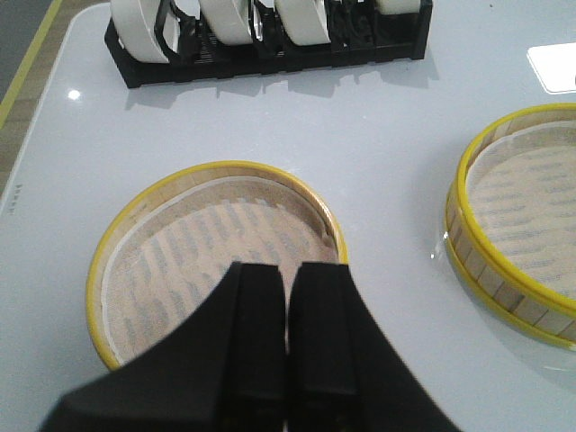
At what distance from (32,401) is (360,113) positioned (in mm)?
442

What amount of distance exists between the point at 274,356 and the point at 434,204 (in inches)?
15.84

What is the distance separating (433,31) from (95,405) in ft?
2.12

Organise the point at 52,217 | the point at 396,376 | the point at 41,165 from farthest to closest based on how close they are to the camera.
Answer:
1. the point at 41,165
2. the point at 52,217
3. the point at 396,376

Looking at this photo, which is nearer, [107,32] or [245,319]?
[245,319]

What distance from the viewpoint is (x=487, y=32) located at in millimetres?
597

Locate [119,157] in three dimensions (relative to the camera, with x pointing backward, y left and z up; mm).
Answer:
(-535, 205, 46)

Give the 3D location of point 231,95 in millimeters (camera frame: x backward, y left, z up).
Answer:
(-579, 75, 132)

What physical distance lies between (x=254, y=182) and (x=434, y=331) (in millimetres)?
215

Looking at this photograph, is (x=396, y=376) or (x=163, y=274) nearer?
(x=396, y=376)

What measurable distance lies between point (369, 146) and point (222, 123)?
184mm

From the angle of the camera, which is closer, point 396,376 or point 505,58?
point 396,376

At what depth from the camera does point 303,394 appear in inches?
2.87

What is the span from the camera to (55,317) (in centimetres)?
42.5

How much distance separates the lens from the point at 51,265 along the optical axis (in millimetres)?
458

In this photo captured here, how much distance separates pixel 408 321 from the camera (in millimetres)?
387

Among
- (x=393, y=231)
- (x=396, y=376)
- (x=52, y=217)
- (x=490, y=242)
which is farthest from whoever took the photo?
(x=52, y=217)

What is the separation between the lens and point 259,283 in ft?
0.34

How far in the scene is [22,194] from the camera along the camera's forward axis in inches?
20.29

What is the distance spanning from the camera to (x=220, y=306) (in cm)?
9.2

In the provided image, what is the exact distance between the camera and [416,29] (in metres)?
0.56

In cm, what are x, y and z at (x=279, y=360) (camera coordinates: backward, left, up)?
(-7.9, 0.2, -2.9)

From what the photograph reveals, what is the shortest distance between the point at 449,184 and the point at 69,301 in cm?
40.0
